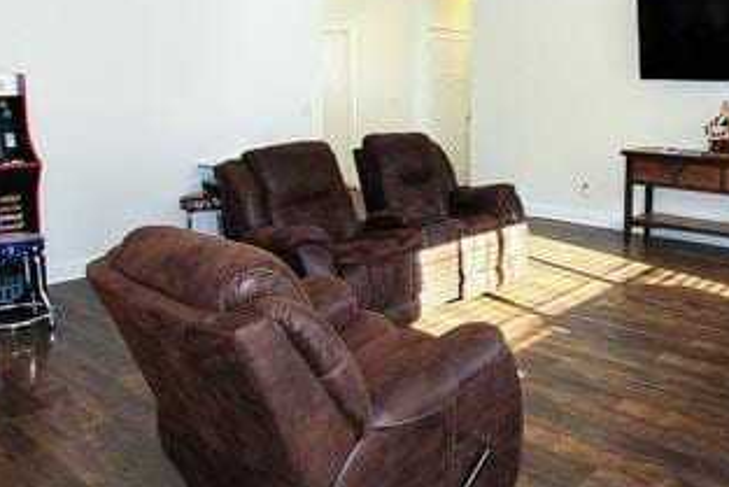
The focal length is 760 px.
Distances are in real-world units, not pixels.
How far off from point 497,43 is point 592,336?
437 centimetres

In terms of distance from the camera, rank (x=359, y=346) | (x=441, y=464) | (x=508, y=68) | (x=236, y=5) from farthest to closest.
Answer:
1. (x=508, y=68)
2. (x=236, y=5)
3. (x=359, y=346)
4. (x=441, y=464)

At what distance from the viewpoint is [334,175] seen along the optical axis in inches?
206

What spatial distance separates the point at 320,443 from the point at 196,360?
0.38 m

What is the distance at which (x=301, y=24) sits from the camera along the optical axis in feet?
21.8

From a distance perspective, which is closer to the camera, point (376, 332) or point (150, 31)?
point (376, 332)

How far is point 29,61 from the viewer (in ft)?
17.3

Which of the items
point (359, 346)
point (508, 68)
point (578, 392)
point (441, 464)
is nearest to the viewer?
point (441, 464)

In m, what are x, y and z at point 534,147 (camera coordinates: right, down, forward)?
(1.76, -0.99, 7.60)

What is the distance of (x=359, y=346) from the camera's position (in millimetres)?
2797

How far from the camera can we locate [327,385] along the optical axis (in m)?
2.05

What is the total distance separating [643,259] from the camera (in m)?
5.80

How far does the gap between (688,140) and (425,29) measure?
359 centimetres

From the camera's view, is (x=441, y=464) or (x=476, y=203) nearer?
(x=441, y=464)

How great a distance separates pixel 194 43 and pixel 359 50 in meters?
3.58

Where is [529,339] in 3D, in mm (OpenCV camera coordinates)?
(939, 533, 4239)

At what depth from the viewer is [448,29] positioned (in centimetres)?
901

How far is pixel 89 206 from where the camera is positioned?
18.7 ft

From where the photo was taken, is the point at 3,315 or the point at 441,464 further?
the point at 3,315

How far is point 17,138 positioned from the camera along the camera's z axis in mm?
4984

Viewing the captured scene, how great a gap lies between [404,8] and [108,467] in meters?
6.66

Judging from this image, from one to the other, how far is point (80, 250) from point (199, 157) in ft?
3.56

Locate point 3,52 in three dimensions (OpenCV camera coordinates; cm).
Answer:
(-224, -123, 516)
